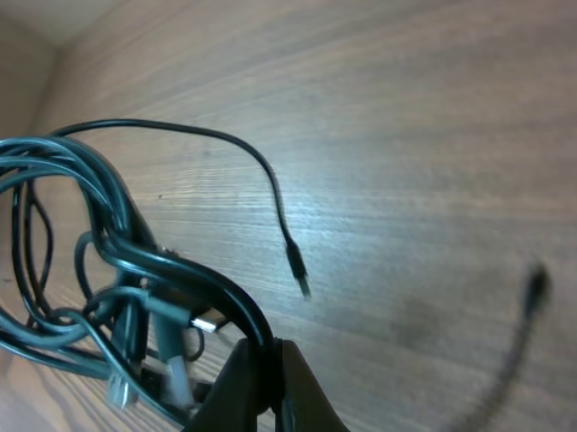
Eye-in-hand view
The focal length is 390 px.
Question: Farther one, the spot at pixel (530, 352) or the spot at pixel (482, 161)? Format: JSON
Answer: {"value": "spot at pixel (482, 161)"}

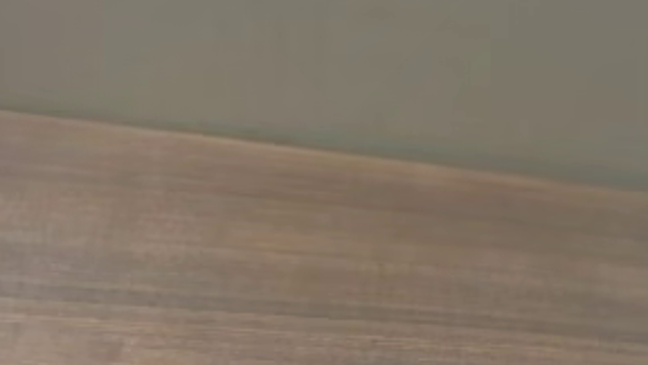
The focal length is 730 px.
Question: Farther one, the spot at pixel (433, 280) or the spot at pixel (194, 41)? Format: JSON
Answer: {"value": "spot at pixel (194, 41)"}

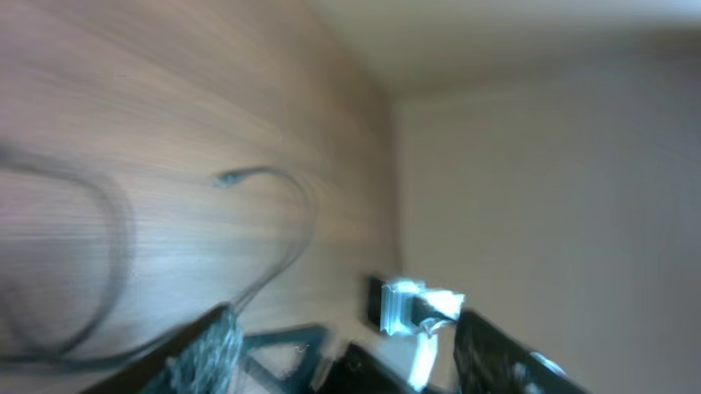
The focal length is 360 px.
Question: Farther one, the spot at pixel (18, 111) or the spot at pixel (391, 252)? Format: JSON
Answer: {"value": "spot at pixel (391, 252)"}

